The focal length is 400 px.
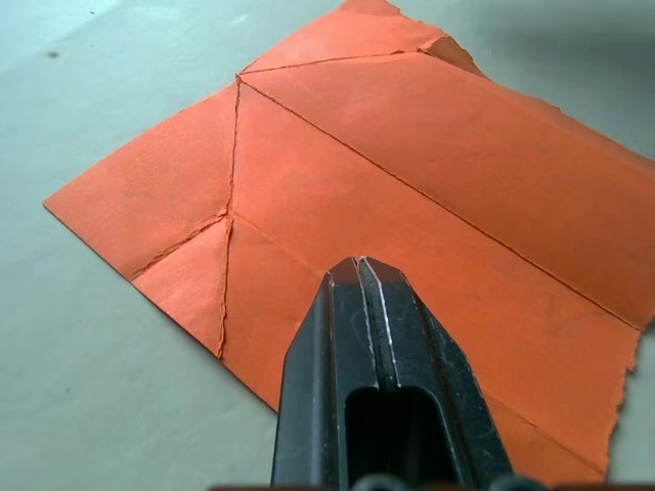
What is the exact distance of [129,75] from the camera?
14.2 cm

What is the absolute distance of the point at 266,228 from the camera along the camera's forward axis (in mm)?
110

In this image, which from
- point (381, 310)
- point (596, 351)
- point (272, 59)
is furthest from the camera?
point (272, 59)

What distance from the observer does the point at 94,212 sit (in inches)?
4.38

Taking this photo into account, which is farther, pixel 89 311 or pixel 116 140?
pixel 116 140

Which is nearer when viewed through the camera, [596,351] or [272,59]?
[596,351]

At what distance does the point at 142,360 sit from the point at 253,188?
54 millimetres

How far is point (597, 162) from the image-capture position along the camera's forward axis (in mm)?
122

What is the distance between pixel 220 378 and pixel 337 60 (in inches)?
4.50

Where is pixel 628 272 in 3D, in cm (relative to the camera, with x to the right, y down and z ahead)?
(8.1, 0.8, 10.7)

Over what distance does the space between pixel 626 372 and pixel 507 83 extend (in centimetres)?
10.6

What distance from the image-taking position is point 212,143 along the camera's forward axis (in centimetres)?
12.5

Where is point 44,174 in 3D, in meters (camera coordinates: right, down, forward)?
(-0.083, -0.020, 0.117)

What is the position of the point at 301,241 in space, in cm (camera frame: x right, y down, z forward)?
(-0.7, 0.0, 10.8)

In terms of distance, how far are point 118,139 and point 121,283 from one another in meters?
0.05

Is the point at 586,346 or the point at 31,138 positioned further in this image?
the point at 31,138

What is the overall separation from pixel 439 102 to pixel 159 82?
97 millimetres

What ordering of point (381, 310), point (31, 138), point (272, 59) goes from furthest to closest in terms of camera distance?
point (272, 59) > point (31, 138) > point (381, 310)

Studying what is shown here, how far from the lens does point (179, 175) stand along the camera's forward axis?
4.63 inches

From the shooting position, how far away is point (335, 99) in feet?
0.44

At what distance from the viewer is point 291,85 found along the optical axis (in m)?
0.14

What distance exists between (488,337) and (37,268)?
0.375 feet

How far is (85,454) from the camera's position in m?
0.08
